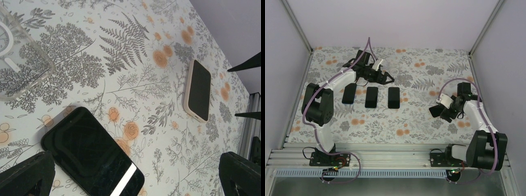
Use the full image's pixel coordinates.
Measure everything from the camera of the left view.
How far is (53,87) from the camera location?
0.23 m

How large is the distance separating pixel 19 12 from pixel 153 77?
23.5 cm

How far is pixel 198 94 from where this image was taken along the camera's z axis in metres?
0.40

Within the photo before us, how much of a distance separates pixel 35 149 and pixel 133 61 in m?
0.21

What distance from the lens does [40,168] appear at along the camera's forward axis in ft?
0.27

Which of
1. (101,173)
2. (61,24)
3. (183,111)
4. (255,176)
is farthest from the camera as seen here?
(183,111)

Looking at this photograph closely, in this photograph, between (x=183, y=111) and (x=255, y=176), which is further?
(x=183, y=111)

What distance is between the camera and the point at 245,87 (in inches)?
23.70

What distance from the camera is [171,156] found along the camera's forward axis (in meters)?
0.31

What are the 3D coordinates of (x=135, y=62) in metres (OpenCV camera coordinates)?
(0.010, -0.066, 0.330)

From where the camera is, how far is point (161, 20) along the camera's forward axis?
419mm

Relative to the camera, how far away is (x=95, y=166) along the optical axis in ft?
0.74

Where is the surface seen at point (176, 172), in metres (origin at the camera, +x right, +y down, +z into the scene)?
(0.080, 0.131, 0.310)

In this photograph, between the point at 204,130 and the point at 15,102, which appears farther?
the point at 204,130

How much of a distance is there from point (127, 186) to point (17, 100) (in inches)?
6.99

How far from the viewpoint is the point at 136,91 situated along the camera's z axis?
309mm

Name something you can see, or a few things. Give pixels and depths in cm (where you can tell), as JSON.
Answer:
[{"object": "bare black phone", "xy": [90, 151], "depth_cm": 22.6}, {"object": "cased phone", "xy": [198, 89], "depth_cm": 40.4}, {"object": "empty clear case", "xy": [0, 53]}]

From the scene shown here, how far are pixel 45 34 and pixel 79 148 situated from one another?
162 mm
